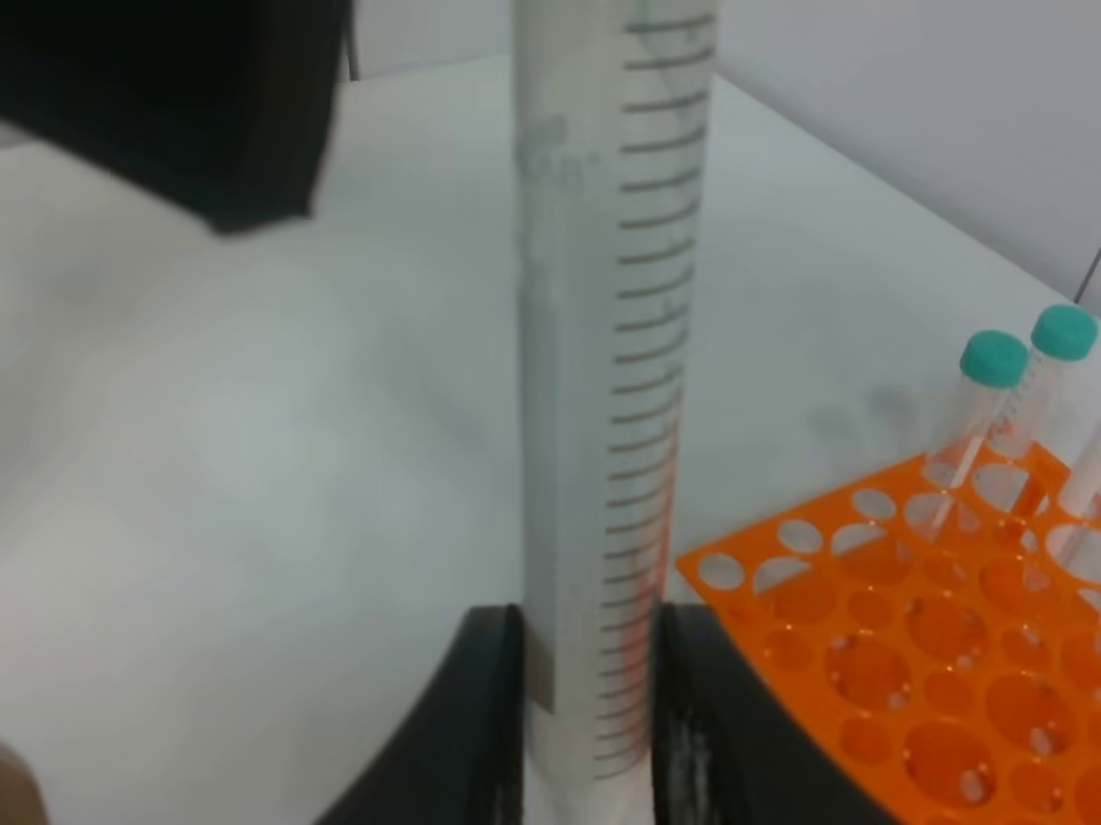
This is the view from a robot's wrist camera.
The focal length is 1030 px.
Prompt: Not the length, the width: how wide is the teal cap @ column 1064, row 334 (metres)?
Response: around 0.020 metres

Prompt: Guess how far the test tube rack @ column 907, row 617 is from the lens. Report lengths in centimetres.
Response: around 37.1 centimetres

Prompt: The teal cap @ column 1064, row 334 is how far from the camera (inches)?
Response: around 15.0 inches

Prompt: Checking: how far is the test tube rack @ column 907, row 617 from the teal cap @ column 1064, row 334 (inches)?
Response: around 4.6 inches

